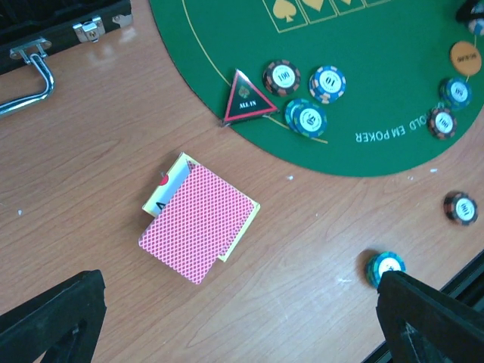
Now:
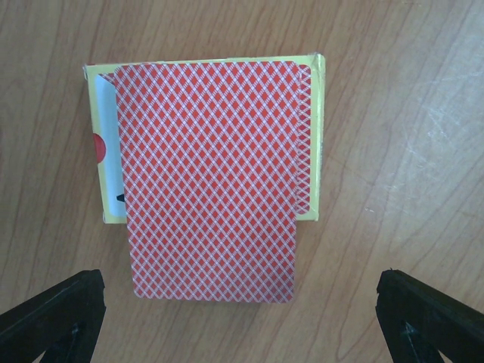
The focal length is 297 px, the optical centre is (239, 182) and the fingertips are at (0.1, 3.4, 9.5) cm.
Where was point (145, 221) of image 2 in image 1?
[163, 222]
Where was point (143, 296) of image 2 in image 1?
[141, 246]
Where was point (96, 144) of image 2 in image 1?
[163, 178]
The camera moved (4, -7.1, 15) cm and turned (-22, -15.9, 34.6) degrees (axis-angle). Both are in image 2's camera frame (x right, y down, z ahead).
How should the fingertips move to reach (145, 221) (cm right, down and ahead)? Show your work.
Same point in image 1: (163, 222)
Lens distortion: small
Without the rotation = (163, 222) rotated by (22, 15.9, -34.6) degrees = (245, 124)
Disparity in x = 245 - 145 = 100 px
Pixels from centre = 245 - 239 = 6 px
Depth = (focal length × move right - pixels from centre × move ahead) / disparity = (297 × 4 - 6 × 15) / 100 = (1188 - 90) / 100 = 1098 / 100 = 11.0 cm
Right of the camera = (x - centre x) × depth / focal length = (145 - 239) × 11.0 / 297 = -3.5 cm
Down from the camera = (y - centre y) × depth / focal length = (221 - 182) × 11.0 / 297 = 1.4 cm
From the fingertips = (right, down, depth) - fingertips = (-3.5, 1.4, 11.0) - (0.1, 3.4, 9.5) = (-3.6, -2.0, 1.5) cm
Is that point where the fingertips would close? no
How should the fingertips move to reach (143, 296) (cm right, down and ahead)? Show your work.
Same point in image 1: (141, 246)
Lens distortion: small
Without the rotation = (141, 246) rotated by (22, 15.9, -34.6) degrees = (241, 154)
Disparity in y = 154 - 296 = -142 px
Pixels from centre = 154 - 182 = -28 px
Depth = (focal length × move down - pixels from centre × move ahead) / disparity = (297 × (-7.1) - (-28) × 15) / (-142) = (-2108.7 - (-420)) / (-142) = -1688.7 / (-142) = 11.9 cm
Right of the camera = (x - centre x) × depth / focal length = (143 - 239) × 11.9 / 297 = -3.8 cm
Down from the camera = (y - centre y) × depth / focal length = (296 - 182) × 11.9 / 297 = 4.6 cm
From the fingertips = (right, down, depth) - fingertips = (-3.8, 4.6, 11.9) - (0.1, 3.4, 9.5) = (-3.9, 1.2, 2.4) cm
Is that point where the fingertips would close? no
